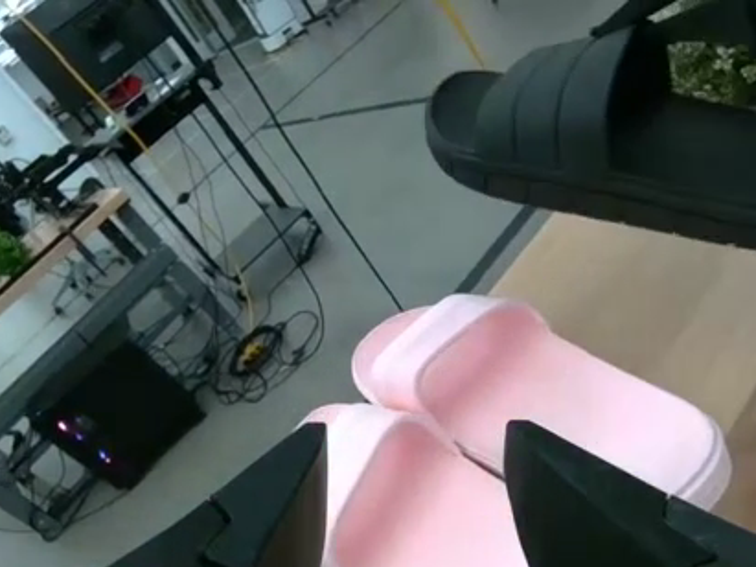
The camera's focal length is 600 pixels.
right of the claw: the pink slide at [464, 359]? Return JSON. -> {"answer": true}
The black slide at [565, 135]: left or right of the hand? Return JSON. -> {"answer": "right"}
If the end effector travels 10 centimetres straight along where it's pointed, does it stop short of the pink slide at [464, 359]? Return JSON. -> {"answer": true}
